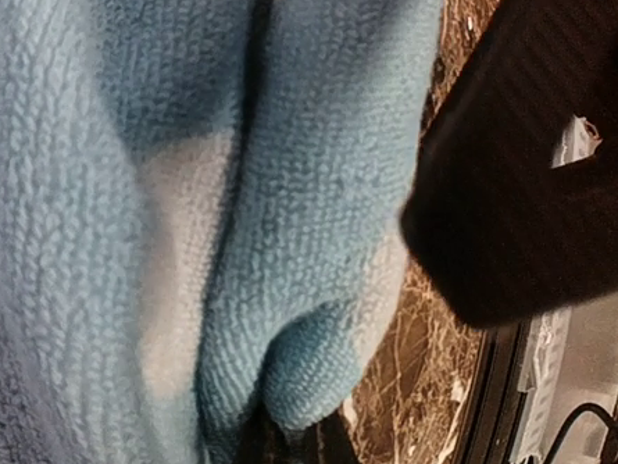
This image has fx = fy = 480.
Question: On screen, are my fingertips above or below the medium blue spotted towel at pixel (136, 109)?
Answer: In the 2D image, the fingertips are below the medium blue spotted towel at pixel (136, 109).

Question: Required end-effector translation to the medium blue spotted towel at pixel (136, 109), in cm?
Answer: The move is 2.7 cm left, 6.5 cm up and 1.1 cm forward.

